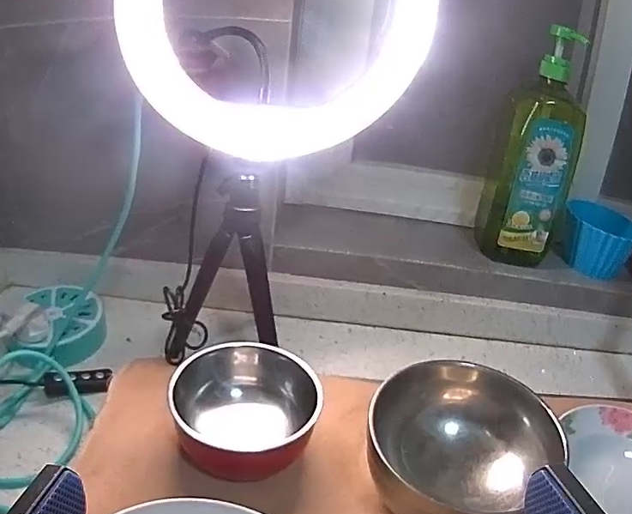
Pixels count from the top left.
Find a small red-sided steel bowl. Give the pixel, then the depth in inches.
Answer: <243, 410>, 15.5 inches
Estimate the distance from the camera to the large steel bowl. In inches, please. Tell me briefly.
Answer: Around 14.5 inches.
